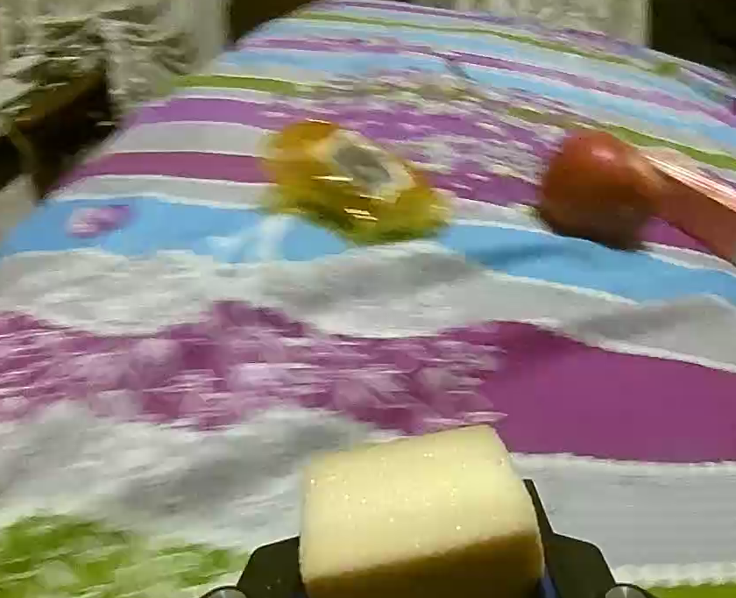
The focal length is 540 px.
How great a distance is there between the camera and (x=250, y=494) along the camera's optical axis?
153 mm

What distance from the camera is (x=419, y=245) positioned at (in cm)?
25.5

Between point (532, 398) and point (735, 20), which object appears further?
point (735, 20)

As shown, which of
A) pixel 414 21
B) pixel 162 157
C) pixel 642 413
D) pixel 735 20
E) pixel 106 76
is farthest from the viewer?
pixel 735 20

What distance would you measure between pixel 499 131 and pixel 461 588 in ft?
1.355

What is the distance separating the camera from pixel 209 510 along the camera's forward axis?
148 mm

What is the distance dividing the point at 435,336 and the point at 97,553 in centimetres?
14.6

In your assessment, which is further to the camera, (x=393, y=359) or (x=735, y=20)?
(x=735, y=20)

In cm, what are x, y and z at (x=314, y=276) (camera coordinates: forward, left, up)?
(24.4, 2.5, 1.0)

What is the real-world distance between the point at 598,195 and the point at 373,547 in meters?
0.266

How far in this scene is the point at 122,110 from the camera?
1.053 m

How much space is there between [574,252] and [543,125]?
0.780 ft

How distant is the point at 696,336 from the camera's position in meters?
0.227

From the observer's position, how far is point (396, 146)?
394 mm

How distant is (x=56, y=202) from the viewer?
12.72 inches

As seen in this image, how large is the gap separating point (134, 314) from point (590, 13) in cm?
156.0

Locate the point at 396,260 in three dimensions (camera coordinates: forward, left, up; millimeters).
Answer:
(246, -13, 17)

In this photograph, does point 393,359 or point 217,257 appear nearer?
point 393,359

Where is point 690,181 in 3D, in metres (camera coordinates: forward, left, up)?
(0.338, -0.233, 0.095)

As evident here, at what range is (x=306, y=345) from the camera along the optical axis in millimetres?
208

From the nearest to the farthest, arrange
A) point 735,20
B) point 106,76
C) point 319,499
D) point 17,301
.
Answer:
1. point 319,499
2. point 17,301
3. point 106,76
4. point 735,20

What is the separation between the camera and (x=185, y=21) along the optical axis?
1.432 meters

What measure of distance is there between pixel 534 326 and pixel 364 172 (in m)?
0.124
